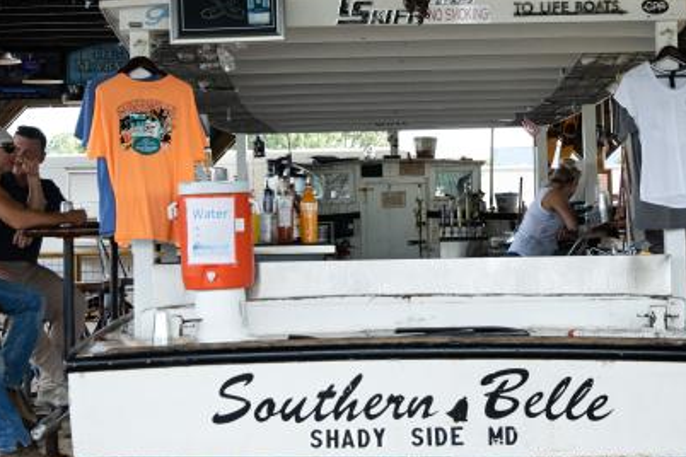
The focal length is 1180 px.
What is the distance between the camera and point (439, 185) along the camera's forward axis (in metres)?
9.72

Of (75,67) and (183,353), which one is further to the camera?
(75,67)

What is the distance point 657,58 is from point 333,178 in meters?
4.15

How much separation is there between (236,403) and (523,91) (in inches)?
145

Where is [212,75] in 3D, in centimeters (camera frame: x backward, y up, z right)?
(-702, 91, -78)

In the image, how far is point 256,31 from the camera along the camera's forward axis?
227 inches

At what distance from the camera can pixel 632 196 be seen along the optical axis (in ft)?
20.0

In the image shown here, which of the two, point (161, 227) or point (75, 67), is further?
point (75, 67)

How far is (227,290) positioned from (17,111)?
16158 mm

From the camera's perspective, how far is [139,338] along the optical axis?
5.82 m

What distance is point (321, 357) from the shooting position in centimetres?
528

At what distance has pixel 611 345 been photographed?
207 inches

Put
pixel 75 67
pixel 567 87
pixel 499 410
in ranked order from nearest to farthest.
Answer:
1. pixel 499 410
2. pixel 567 87
3. pixel 75 67

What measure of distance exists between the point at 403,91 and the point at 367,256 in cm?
191

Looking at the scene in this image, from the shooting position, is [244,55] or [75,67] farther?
[75,67]

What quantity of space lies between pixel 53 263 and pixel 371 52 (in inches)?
532

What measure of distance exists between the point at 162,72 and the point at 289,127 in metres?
3.51

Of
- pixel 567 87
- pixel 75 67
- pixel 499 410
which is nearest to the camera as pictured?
pixel 499 410

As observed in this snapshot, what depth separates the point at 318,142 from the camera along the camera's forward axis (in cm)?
6318

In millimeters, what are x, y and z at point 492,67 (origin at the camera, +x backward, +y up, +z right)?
(-7081, 978, 906)

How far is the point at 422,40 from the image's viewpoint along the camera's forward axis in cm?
634

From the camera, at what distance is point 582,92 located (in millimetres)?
8066

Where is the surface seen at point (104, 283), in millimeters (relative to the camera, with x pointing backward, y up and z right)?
(-7995, -371, -1603)
